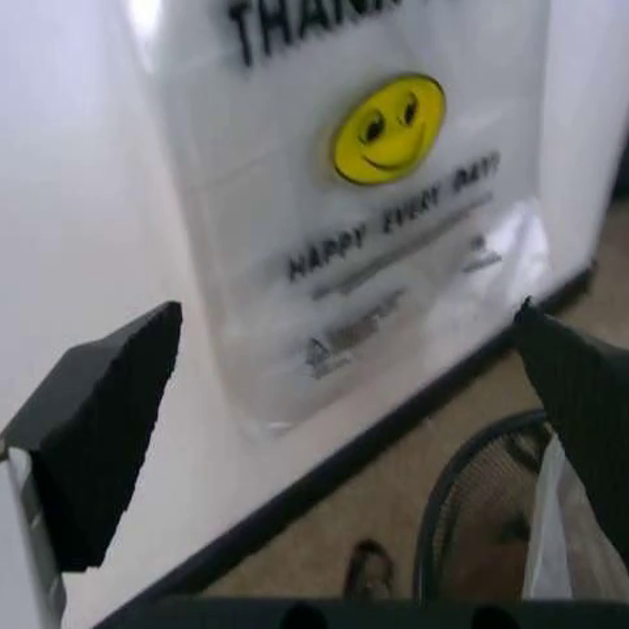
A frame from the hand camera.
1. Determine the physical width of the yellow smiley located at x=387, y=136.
6.6 centimeters.
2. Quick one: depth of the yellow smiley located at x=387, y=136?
35.3 centimeters.
